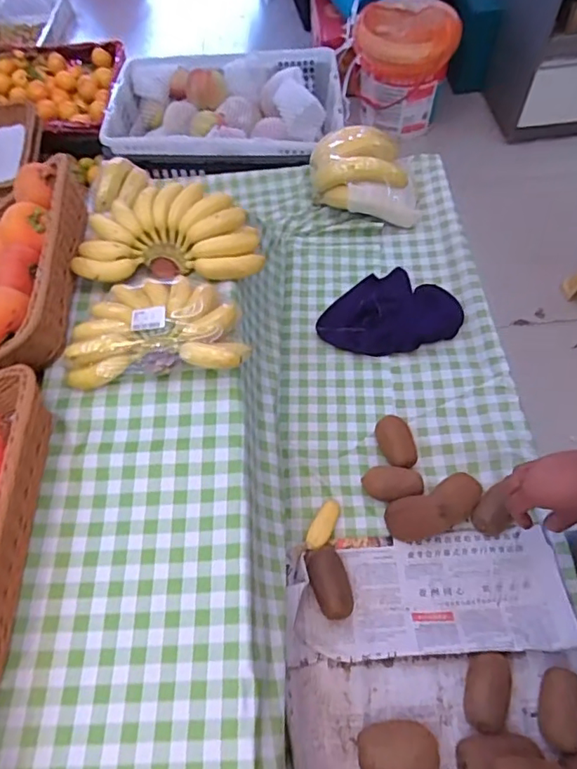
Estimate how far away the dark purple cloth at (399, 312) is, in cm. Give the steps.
Edge pixels: (317, 335), (454, 297)
True size ≈ 22.2 cm
Apparent size = √((454 − 317)² + (335 − 297)²) = 142 px
Focal length ≈ 530 px
Distance = focal length × true size ÷ apparent size = 530 × 22.2 ÷ 142 = 82.9 cm
